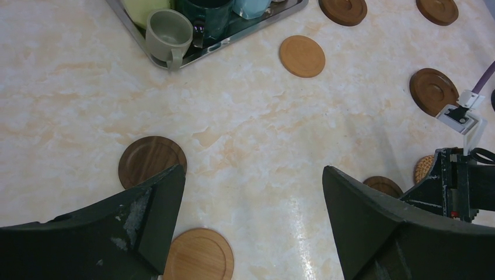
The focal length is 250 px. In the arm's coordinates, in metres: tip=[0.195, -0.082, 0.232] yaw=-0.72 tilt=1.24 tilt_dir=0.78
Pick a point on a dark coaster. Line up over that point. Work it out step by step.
Dark coaster: pixel (153, 154)
Where the gripper would land: (218, 209)
Error right in the image ≈ -0.094 m
Error up in the image ≈ 0.071 m
Image right, in the arm's axes = (cos(yaw), sin(yaw)) = (cos(-0.72), sin(-0.72)) = (0.752, -0.659)
Image up, in the arm's axes = (-sin(yaw), cos(yaw)) = (0.659, 0.752)
Move = error right * image right + error up * image up = -0.094 * (0.752, -0.659) + 0.071 * (0.659, 0.752) = (-0.024, 0.115) m
New position = tip + move = (0.195, -0.082) + (-0.024, 0.115) = (0.171, 0.033) m
Distance to move = sqrt((-0.024)^2 + 0.115^2) = 0.117 m
Already lined up (within 0.02 m)? 0.117 >= 0.02, so no
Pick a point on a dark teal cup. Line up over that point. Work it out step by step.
Dark teal cup: pixel (208, 13)
Where the gripper would land: (218, 209)
Error right in the image ≈ -0.036 m
Error up in the image ≈ 0.265 m
Image right, in the arm's axes = (cos(yaw), sin(yaw)) = (cos(-0.72), sin(-0.72)) = (0.752, -0.659)
Image up, in the arm's axes = (-sin(yaw), cos(yaw)) = (0.659, 0.752)
Move = error right * image right + error up * image up = -0.036 * (0.752, -0.659) + 0.265 * (0.659, 0.752) = (0.148, 0.223) m
New position = tip + move = (0.195, -0.082) + (0.148, 0.223) = (0.343, 0.141) m
Distance to move = sqrt(0.148^2 + 0.223^2) = 0.268 m
Already lined up (within 0.02 m)? 0.268 >= 0.02, so no
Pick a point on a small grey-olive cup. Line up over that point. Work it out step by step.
Small grey-olive cup: pixel (169, 29)
Where the gripper would land: (218, 209)
Error right in the image ≈ -0.093 m
Error up in the image ≈ 0.261 m
Image right, in the arm's axes = (cos(yaw), sin(yaw)) = (cos(-0.72), sin(-0.72)) = (0.752, -0.659)
Image up, in the arm's axes = (-sin(yaw), cos(yaw)) = (0.659, 0.752)
Move = error right * image right + error up * image up = -0.093 * (0.752, -0.659) + 0.261 * (0.659, 0.752) = (0.102, 0.258) m
New position = tip + move = (0.195, -0.082) + (0.102, 0.258) = (0.297, 0.176) m
Distance to move = sqrt(0.102^2 + 0.258^2) = 0.277 m
Already lined up (within 0.02 m)? 0.277 >= 0.02, so no
